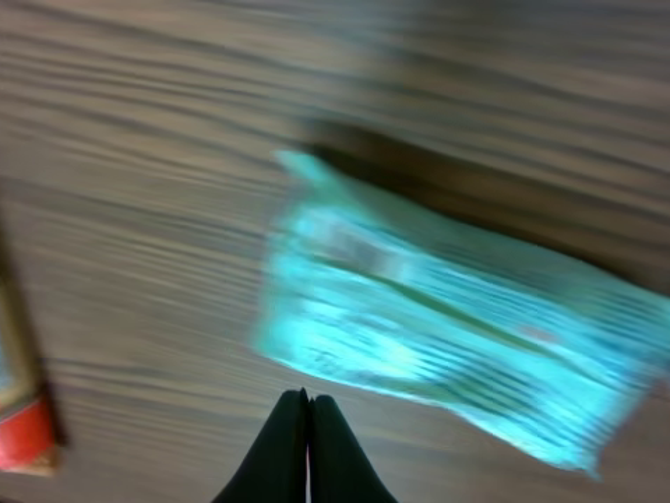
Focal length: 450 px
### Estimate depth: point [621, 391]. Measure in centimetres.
16.1 cm

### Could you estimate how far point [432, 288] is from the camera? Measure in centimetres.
14.7 cm

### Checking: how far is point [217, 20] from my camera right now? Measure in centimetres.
13.0 cm

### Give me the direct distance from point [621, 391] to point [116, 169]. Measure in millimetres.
196 mm

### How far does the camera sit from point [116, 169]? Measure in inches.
6.4 in

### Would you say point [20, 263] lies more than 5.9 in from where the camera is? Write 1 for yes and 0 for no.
1

